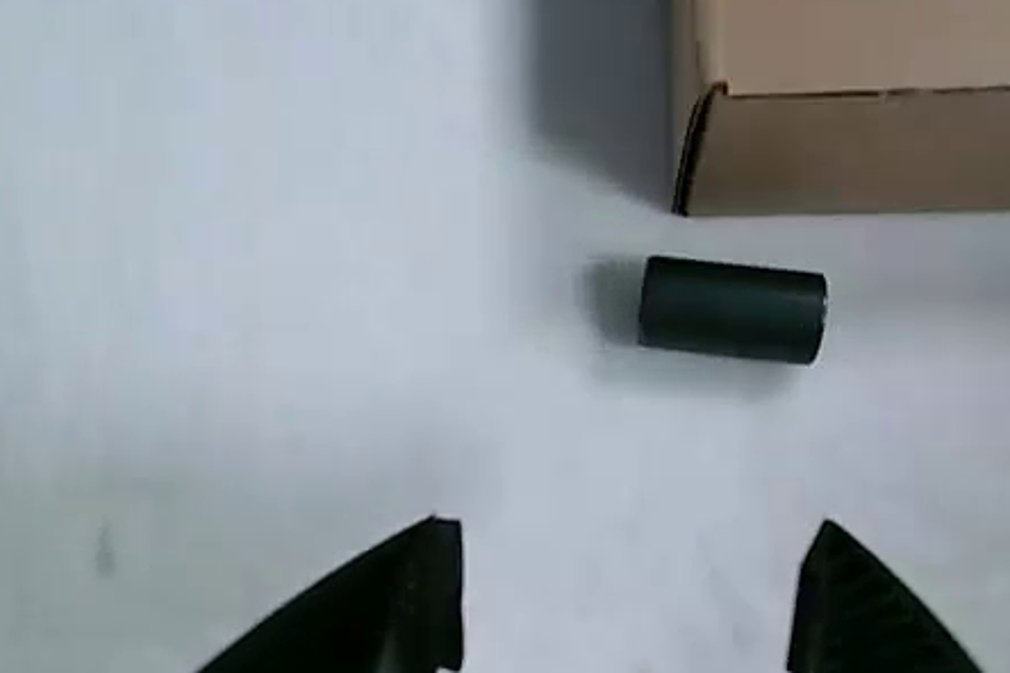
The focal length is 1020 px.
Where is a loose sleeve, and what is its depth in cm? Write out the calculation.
Location: (731, 308)
Edges: (639, 301), (824, 321)
Size in pixels = √((824 - 639)² + (321 - 301)²) = 186 px
True size ≈ 3.5 cm
Distance = focal length · true size / size in pixels = 1020 · 3.5 / 186 = 19.2 cm
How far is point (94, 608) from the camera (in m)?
0.200
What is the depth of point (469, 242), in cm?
21.8
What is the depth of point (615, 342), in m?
0.211
